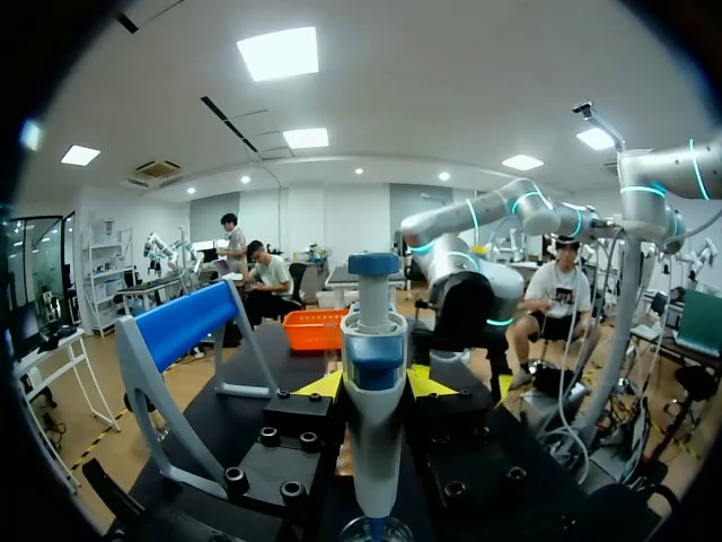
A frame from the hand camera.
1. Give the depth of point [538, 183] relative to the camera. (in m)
4.396
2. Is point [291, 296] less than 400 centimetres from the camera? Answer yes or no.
Yes.
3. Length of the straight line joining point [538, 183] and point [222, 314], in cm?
634.1
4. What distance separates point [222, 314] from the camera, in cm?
36.1
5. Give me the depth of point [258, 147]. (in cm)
292.6
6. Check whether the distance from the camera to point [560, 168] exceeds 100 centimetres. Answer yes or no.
Yes.
